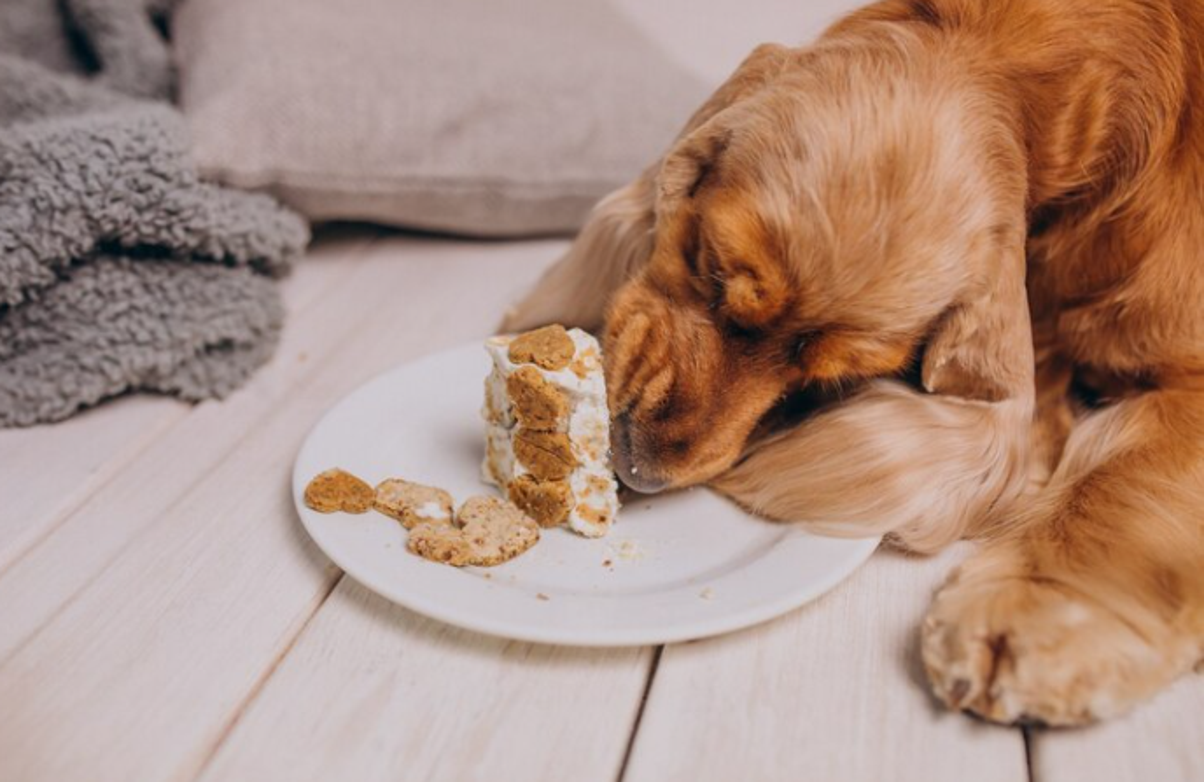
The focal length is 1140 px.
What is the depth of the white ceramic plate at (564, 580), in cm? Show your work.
Edges: (335, 403), (774, 617)
Real size ≈ 20.0 cm
Size in pixels = √((774 − 335)² + (617 − 403)²) = 488 px
Depth = focal length × real size ÷ size in pixels = 1140 × 20.0 ÷ 488 = 46.7 cm
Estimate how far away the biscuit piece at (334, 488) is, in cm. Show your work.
Edges: (303, 492), (374, 492)
Real size ≈ 3.1 cm
Size in pixels = 374 − 303 = 71 px
Depth = focal length × real size ÷ size in pixels = 1140 × 3.1 ÷ 71 = 49.8 cm
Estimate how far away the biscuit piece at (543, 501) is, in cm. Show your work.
Edges: (507, 496), (572, 496)
Real size ≈ 2.8 cm
Size in pixels = 572 − 507 = 65 px
Depth = focal length × real size ÷ size in pixels = 1140 × 2.8 ÷ 65 = 49.1 cm
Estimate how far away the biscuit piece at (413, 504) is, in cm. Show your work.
Edges: (373, 497), (453, 515)
Real size ≈ 3.6 cm
Size in pixels = √((453 − 373)² + (515 − 497)²) = 82 px
Depth = focal length × real size ÷ size in pixels = 1140 × 3.6 ÷ 82 = 50.0 cm
